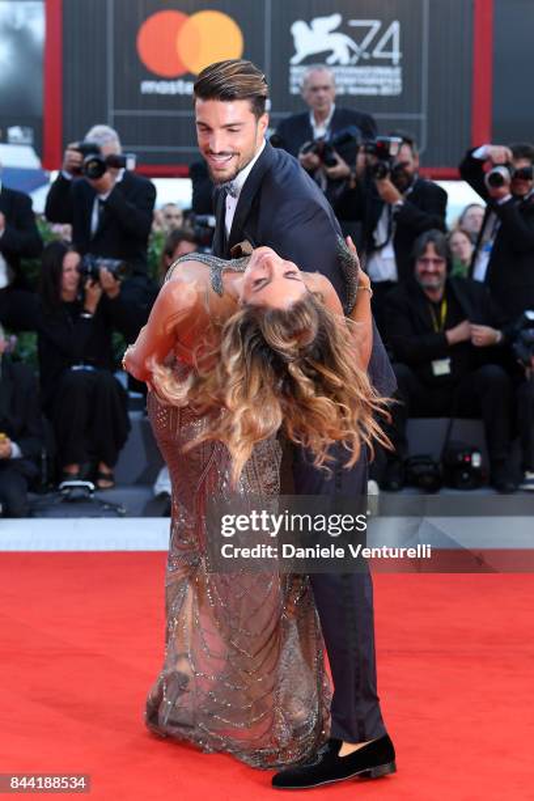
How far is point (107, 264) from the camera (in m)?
6.738
